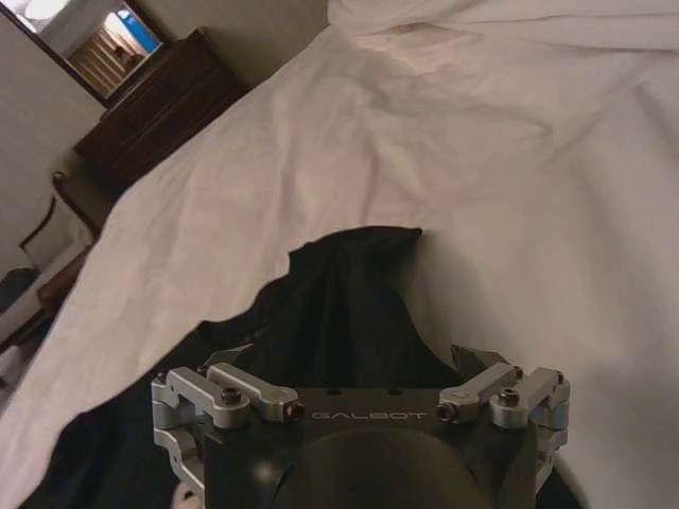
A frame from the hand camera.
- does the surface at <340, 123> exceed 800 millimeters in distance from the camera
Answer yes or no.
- No.
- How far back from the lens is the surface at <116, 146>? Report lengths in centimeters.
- 272.9 centimeters.
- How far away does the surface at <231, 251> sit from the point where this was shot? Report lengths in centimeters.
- 59.5 centimeters.
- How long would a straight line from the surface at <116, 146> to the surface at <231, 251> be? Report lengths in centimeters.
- 260.1 centimeters.
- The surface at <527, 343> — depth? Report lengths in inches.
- 10.2 inches.
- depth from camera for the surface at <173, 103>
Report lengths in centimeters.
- 267.7 centimeters.
